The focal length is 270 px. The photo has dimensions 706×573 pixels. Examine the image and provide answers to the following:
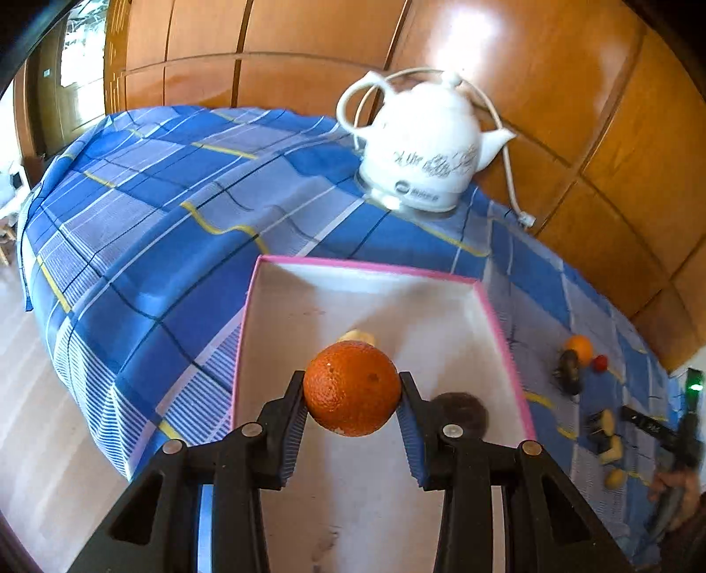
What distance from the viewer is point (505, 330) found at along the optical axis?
0.22 metres

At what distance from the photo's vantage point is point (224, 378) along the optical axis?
0.509ft

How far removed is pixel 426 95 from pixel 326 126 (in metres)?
0.29

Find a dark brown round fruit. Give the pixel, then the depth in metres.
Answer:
(461, 410), 0.151 metres

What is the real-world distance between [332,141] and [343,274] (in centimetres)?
33.1

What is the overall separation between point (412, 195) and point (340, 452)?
11.27 inches

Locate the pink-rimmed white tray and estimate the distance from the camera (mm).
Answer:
[456, 338], 215 mm

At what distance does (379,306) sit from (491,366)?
105 millimetres

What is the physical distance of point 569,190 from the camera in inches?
13.51

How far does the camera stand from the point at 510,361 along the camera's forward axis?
0.18 m

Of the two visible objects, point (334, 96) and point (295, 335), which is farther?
point (334, 96)

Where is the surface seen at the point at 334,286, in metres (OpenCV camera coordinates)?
(-0.013, -0.016, 0.212)

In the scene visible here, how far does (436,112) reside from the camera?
0.23 metres

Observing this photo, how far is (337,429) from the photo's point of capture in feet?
0.31

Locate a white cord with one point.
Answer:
[506, 163]

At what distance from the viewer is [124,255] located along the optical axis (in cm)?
17.2

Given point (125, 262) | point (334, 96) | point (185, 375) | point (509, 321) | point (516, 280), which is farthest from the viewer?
point (334, 96)

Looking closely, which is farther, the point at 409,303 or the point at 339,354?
the point at 409,303

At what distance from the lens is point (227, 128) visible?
1.335 feet

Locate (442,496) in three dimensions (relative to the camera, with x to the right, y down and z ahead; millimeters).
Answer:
(59, 121, 135)
